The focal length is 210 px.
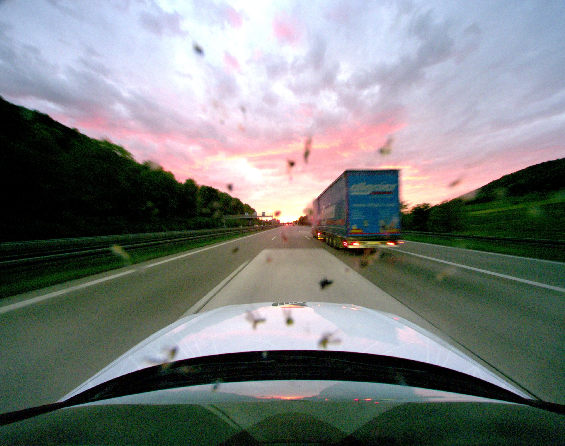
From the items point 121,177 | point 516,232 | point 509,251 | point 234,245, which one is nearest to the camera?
point 509,251

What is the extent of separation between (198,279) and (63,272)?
414 centimetres

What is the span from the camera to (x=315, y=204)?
21.1 m

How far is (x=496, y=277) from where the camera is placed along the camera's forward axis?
553 centimetres

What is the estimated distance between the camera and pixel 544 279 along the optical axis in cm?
529

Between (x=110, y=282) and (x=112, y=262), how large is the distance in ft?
11.1

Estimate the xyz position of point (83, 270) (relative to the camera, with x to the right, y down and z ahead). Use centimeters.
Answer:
(-638, 150, 664)

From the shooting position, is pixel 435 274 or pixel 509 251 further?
pixel 509 251

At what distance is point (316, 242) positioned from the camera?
17.2m

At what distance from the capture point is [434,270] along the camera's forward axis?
6.40 metres

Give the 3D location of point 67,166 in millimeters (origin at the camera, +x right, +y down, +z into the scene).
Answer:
(-37358, -9357, 36104)

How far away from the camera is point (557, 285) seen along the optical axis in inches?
187

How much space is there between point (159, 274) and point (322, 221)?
1275cm

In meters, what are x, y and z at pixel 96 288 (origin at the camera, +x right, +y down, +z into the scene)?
(-4.66, 1.61, 5.18)

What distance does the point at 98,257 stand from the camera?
8076 millimetres

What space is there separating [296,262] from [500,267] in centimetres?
659

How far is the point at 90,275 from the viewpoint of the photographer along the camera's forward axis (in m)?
6.61

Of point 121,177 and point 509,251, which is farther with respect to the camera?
point 121,177

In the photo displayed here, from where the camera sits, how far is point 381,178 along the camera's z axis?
865 cm

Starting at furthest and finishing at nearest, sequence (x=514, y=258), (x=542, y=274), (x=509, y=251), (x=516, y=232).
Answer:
(x=516, y=232) > (x=509, y=251) > (x=514, y=258) > (x=542, y=274)

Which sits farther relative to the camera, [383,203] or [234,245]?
[234,245]

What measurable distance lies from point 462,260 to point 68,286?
40.8ft

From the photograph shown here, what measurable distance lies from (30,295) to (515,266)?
1325cm
